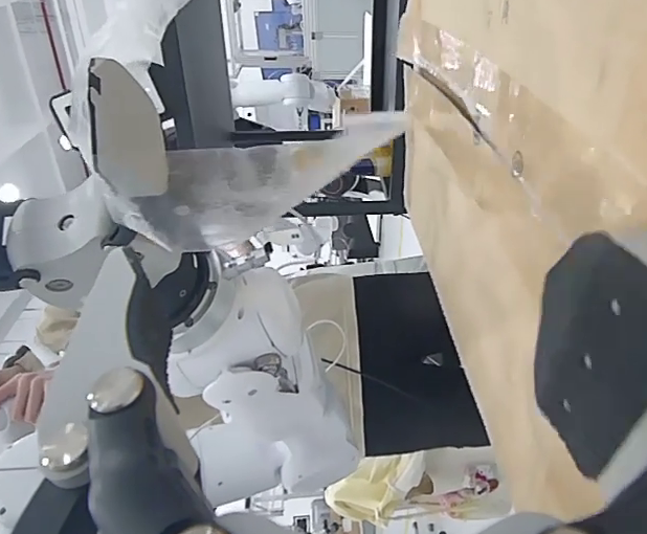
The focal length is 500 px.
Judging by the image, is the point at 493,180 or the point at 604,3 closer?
the point at 604,3

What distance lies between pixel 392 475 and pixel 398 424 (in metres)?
0.530

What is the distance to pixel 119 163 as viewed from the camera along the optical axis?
0.211 metres

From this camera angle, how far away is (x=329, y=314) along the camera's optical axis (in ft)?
2.739

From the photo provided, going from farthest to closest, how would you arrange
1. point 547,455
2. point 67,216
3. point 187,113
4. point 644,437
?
point 187,113 → point 67,216 → point 547,455 → point 644,437

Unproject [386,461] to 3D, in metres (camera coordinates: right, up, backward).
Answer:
(0.145, -0.471, -1.271)

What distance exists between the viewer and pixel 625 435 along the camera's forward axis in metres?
0.079

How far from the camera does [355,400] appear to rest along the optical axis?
800 mm

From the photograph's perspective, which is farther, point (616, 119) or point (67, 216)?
point (67, 216)

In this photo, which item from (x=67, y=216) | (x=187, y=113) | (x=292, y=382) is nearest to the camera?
(x=67, y=216)

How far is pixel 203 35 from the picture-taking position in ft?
2.509

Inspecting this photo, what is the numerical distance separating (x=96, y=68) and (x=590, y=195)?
0.182 meters

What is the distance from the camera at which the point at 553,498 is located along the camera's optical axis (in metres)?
0.169

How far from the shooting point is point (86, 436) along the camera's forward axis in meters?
0.084

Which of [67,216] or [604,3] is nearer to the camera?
[604,3]

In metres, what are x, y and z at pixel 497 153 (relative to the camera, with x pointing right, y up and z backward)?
(0.067, 0.042, -0.192)

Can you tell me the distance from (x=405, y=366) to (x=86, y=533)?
2.498 ft

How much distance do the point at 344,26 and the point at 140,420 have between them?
2.907m

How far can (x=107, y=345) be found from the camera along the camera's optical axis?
0.318 ft

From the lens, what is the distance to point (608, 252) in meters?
0.089

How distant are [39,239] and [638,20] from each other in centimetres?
26.5

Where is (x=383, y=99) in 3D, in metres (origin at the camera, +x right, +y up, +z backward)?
(0.102, 0.304, -0.934)

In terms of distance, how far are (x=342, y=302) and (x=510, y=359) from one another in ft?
2.118
